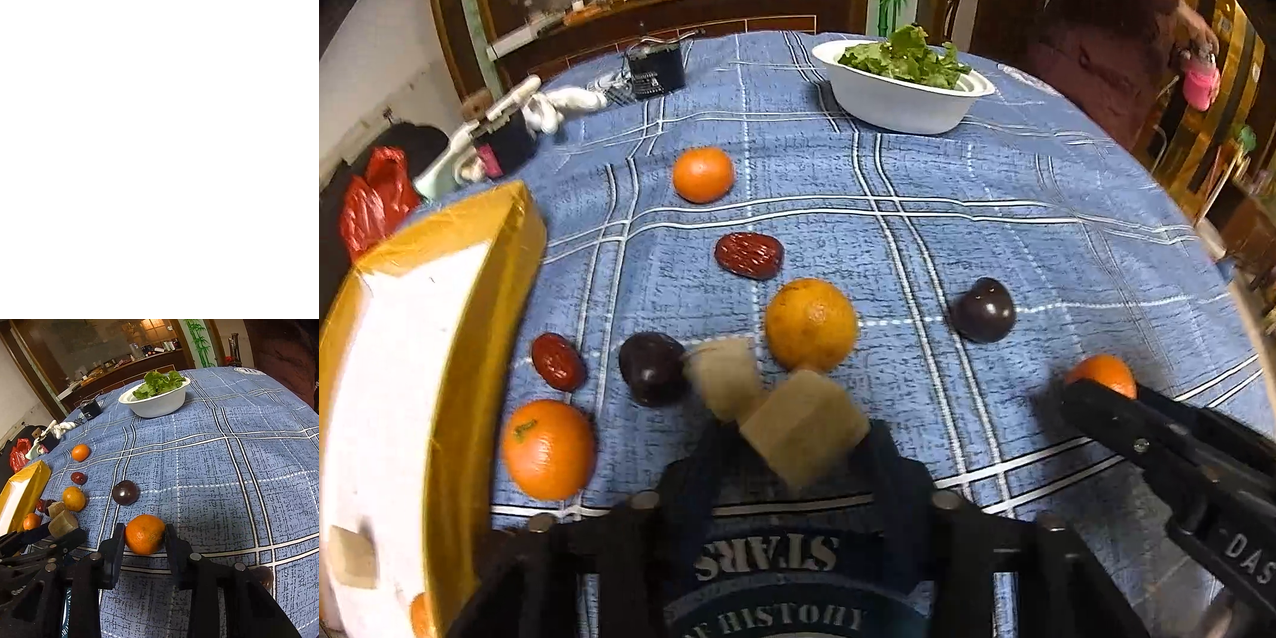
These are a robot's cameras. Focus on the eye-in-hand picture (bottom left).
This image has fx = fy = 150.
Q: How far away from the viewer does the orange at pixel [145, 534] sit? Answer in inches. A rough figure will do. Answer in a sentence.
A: The orange at pixel [145, 534] sits 4 inches from the camera.
